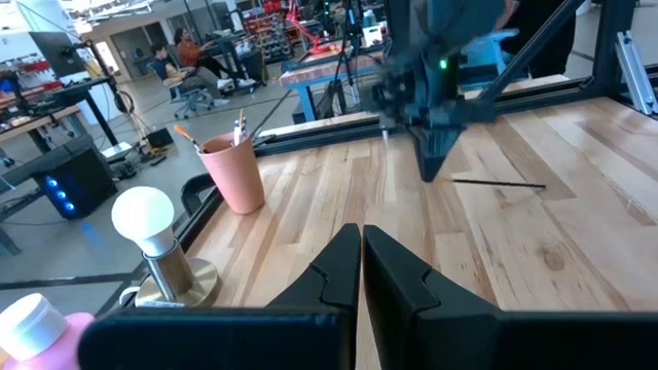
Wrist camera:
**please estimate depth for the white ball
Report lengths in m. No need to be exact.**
0.3 m.

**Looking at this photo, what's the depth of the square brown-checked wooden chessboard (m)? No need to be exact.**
This photo doesn't show any square brown-checked wooden chessboard.

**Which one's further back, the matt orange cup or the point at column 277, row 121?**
The point at column 277, row 121.

